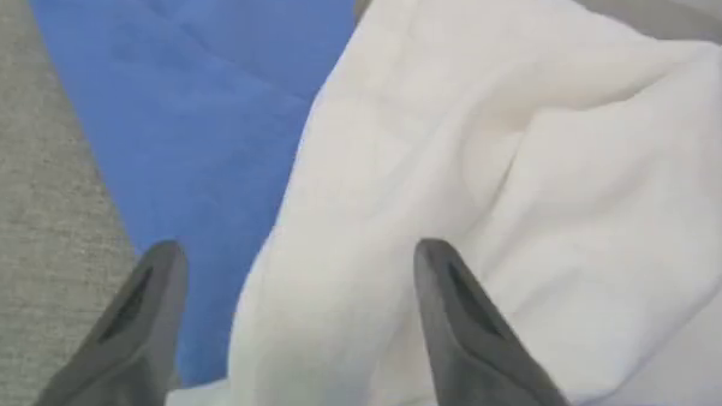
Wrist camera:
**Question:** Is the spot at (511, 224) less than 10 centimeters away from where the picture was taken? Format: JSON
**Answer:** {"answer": false}

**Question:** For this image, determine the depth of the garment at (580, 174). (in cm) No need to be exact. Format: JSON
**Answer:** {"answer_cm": 20}

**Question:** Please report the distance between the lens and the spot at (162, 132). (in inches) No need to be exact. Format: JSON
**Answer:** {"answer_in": 8}

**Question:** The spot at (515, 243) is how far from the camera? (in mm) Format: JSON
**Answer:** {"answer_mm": 184}

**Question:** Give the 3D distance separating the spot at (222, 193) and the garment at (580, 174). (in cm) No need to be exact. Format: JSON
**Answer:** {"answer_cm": 12}

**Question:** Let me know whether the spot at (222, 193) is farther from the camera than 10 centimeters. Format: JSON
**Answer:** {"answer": true}

